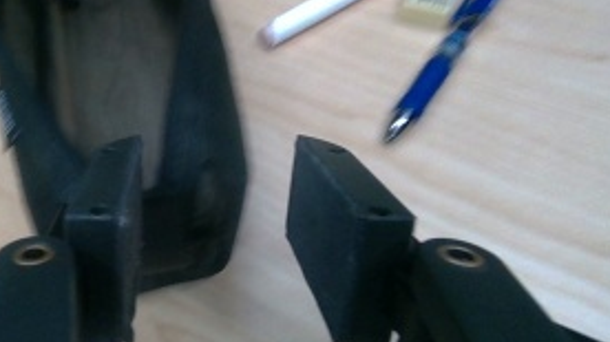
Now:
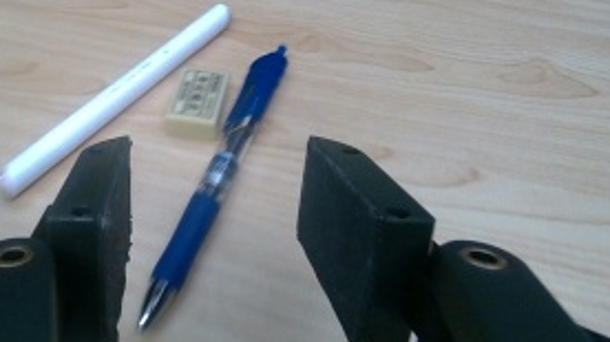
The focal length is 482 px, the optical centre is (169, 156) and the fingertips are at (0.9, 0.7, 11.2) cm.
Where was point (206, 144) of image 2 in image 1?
[435, 30]
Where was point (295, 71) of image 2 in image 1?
out of view
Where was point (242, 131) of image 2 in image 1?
[470, 22]
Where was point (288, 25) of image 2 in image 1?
out of view
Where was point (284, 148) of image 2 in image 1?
[506, 42]
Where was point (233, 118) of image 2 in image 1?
[462, 12]
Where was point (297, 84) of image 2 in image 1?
out of view
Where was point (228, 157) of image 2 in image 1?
[458, 39]
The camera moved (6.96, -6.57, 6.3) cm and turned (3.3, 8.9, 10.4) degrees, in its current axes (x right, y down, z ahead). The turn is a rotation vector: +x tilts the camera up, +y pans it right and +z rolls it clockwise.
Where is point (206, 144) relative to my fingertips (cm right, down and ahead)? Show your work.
Match in image 1: (435, 30)
Lens distortion: small
Without the rotation = (435, 30) rotated by (-3.3, -8.9, -10.4) degrees = (320, 31)
Shift in x = 320 - 206 = 114 px
Pixels from centre = 320 - 169 = 151 px
Depth = (focal length * move right - pixels from centre * move ahead) / shift = (482 * 6.96 - 151 * 6.3) / 114 = (3354.72 - 951.3) / 114 = 2403.42 / 114 = 21.1 cm
Right of the camera = (x - centre x) * depth / focal length = (206 - 169) * 21.1 / 482 = 1.6 cm
Down from the camera = (y - centre y) * depth / focal length = (144 - 156) * 21.1 / 482 = -0.5 cm
Offset = (right, down, depth) - fingertips = (1.6, -0.5, 21.1) - (0.9, 0.7, 11.2) = (0.7, -1.2, 9.9) cm
Would closing now pinch that exact spot? no
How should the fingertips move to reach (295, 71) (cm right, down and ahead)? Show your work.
Match in image 1: out of view, so can't triangulate
Estimated depth ~ 23.4 cm
Right of the camera = (x - centre x) * depth / focal length = (295 - 169) * 23.4 / 482 = 6.1 cm
Down from the camera = (y - centre y) * depth / focal length = (71 - 156) * 23.4 / 482 = -4.1 cm
Offset = (right, down, depth) - fingertips = (6.1, -4.1, 23.4) - (0.9, 0.7, 11.2) = (5.2, -4.8, 12.2) cm
Would closing now pinch that exact spot? no
